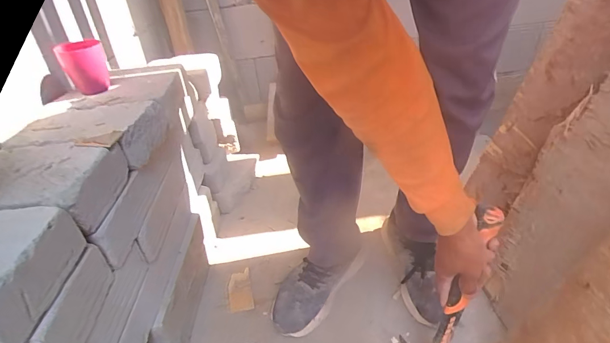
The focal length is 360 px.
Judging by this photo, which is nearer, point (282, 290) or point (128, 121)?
point (128, 121)

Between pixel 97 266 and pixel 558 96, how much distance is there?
806mm

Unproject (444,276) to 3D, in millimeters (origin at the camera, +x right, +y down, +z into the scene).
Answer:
(200, 151, 510)

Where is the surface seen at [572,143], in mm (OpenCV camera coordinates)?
(443, -46, 589)

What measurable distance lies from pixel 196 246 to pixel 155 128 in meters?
0.305

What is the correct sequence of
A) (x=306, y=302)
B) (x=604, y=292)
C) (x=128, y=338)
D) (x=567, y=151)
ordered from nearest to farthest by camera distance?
(x=604, y=292) → (x=128, y=338) → (x=567, y=151) → (x=306, y=302)

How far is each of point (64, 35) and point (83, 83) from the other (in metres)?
0.125

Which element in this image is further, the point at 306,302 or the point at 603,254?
the point at 306,302

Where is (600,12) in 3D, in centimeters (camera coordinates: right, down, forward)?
(48.9, -26.3, 58.8)

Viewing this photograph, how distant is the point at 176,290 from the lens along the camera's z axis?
68.9 cm

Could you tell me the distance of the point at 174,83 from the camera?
2.359 ft

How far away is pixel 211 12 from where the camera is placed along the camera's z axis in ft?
4.057

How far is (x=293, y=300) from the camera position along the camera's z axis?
73.1 cm

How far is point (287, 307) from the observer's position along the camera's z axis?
2.385 ft

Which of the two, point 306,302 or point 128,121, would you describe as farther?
point 306,302

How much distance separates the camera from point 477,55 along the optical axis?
0.488 metres

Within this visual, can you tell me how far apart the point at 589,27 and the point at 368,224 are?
648 mm

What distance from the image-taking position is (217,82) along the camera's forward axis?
3.493 ft

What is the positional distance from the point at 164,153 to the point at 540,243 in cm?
71.9

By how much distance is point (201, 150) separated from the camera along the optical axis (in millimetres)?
920

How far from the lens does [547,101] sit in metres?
0.673

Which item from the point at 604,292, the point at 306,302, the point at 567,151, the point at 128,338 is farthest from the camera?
the point at 306,302

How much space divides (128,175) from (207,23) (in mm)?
850
